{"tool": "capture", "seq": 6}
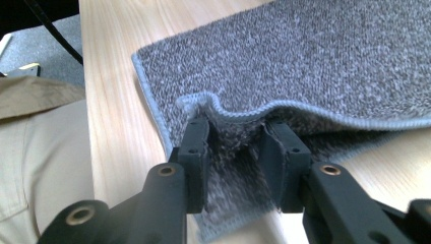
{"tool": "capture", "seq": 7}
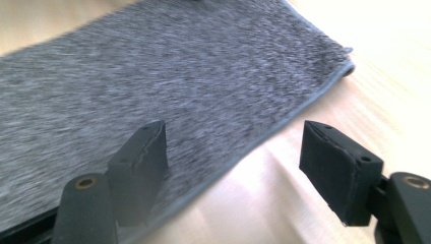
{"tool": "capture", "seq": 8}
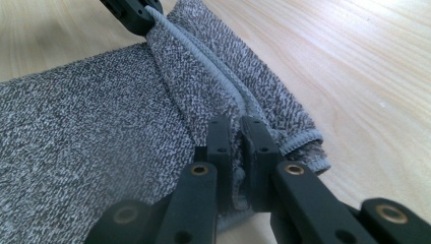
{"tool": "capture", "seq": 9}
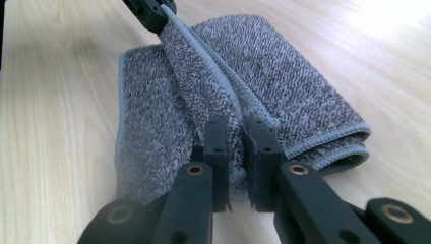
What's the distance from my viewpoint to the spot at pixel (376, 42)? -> 0.194 metres
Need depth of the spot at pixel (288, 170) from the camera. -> 0.069 metres
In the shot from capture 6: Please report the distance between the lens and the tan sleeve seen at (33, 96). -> 0.272 metres
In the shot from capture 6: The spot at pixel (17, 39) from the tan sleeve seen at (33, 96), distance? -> 1.702 metres
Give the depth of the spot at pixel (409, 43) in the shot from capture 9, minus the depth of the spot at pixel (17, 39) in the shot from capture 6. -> -1.282 metres
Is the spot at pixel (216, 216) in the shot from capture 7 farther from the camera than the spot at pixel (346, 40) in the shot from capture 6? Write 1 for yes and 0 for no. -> 0
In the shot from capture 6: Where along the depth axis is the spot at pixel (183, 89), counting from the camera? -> 0.155 metres
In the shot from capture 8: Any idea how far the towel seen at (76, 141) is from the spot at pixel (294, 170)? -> 0.111 metres
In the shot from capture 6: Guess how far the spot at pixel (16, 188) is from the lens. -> 0.211 metres
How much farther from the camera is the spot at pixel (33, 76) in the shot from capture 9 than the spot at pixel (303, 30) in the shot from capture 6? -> 0.059 metres
